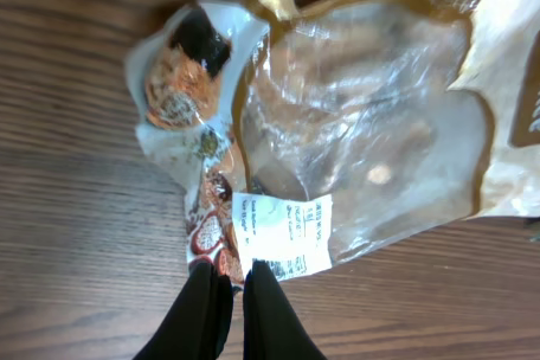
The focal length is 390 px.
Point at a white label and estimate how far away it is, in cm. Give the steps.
Position in the image: (282, 227)
Opposite edges: (236, 236), (327, 238)
Span in pixels = √((327 - 236)² + (238 - 236)²) = 91 px
Actual span ≈ 3.8 cm
Distance from the camera = focal length × actual span / span in pixels = 390 × 3.8 / 91 = 16.3 cm
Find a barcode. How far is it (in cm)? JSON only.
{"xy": [289, 269], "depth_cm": 16.2}
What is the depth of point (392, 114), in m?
0.141
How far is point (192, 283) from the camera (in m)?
0.079
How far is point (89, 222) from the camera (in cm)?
18.1
